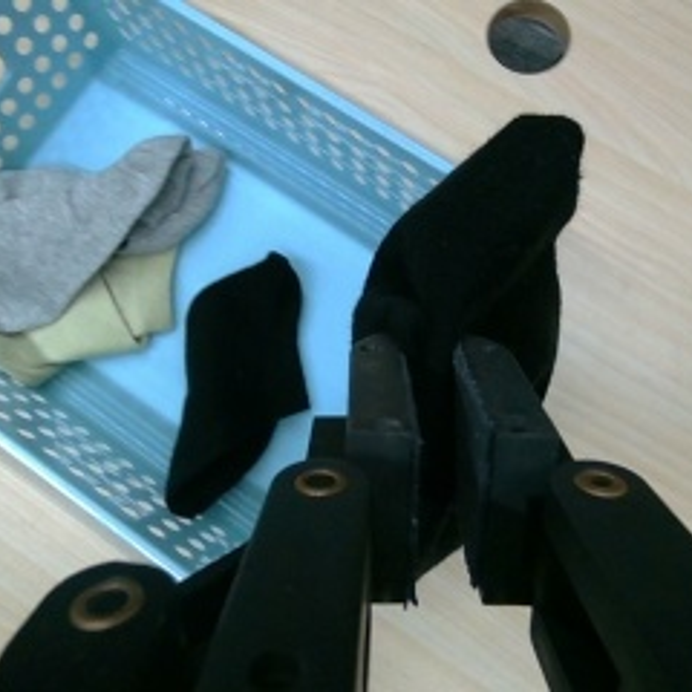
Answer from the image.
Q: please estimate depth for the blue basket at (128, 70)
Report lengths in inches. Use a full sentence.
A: In this image, the depth of the blue basket at (128, 70) is roughly 14.7 inches.
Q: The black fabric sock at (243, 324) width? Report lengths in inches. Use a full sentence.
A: In reality, the black fabric sock at (243, 324) is 2.4 inches wide.
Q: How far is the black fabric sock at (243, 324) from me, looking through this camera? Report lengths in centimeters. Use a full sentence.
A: From the viewpoint of this photo, the black fabric sock at (243, 324) is 32.4 centimeters away.
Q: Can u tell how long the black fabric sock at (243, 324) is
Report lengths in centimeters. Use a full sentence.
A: In real life, the black fabric sock at (243, 324) is about 11.5 centimeters long.
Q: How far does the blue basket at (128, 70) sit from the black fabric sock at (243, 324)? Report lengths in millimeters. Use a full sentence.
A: The 3D distance between the black fabric sock at (243, 324) and the blue basket at (128, 70) comes to 180 millimeters.
